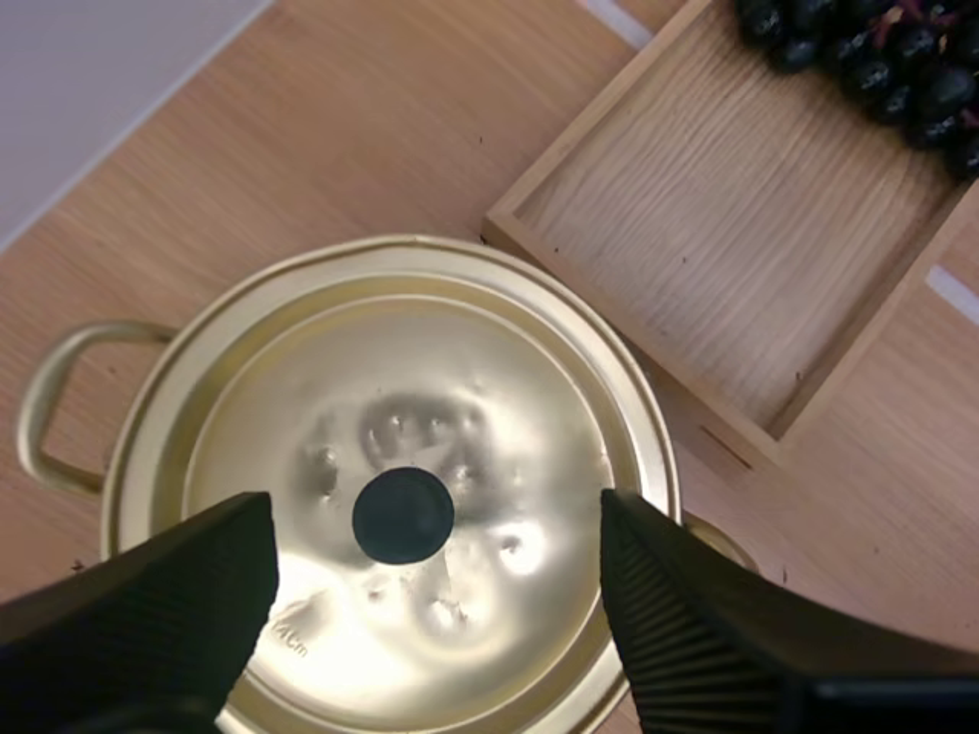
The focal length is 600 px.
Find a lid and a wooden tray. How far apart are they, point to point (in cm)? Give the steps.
Lid: pixel (419, 370), depth ≈ 18.8 cm
Wooden tray: pixel (745, 225), depth ≈ 27.1 cm
Difference across the image ≈ 15.2 cm
Depth difference = 27.1 - 18.8 = 8.3 cm
Total distance = sqrt(difference across the image^2 + depth difference^2) = sqrt(15.2^2 + 8.3^2) = 17.3 cm
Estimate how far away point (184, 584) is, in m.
0.09
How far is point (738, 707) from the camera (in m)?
0.06
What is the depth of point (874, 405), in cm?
27.3
